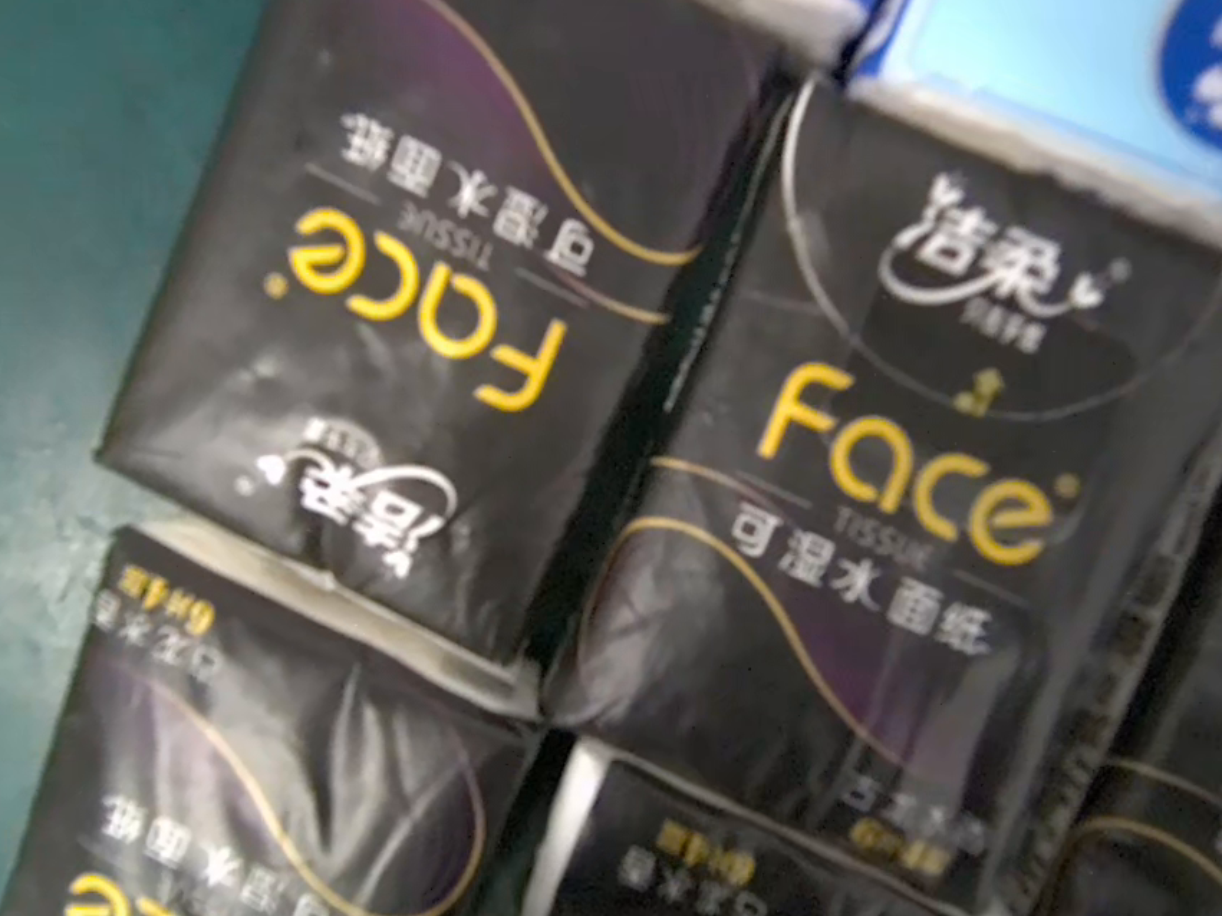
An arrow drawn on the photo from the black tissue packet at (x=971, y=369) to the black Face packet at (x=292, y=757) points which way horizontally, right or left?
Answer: left
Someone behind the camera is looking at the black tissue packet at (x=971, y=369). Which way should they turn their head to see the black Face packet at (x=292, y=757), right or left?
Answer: left
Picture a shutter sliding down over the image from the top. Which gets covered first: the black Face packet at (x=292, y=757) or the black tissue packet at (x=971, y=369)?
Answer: the black tissue packet
